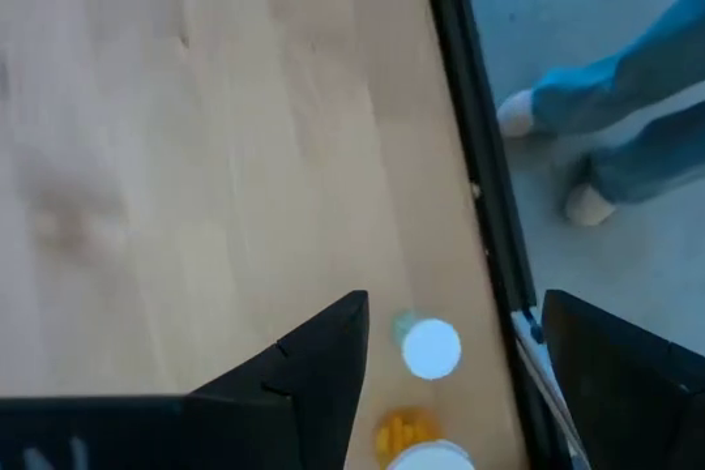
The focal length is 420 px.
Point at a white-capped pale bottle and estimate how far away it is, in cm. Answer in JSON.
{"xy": [431, 349], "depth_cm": 18.7}
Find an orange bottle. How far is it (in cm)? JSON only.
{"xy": [410, 431], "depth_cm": 23.3}
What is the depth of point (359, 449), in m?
0.237
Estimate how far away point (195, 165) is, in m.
0.232
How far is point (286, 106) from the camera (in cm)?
24.5
